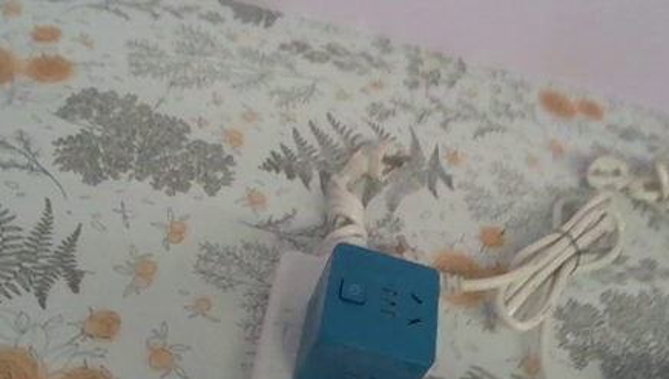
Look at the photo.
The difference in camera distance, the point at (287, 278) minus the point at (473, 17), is -21.8 cm.
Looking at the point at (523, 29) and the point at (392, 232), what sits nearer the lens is the point at (392, 232).
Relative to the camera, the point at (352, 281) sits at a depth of 33.3 cm.
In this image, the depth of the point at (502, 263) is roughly 49.3 cm.
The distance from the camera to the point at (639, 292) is 51.4 cm.
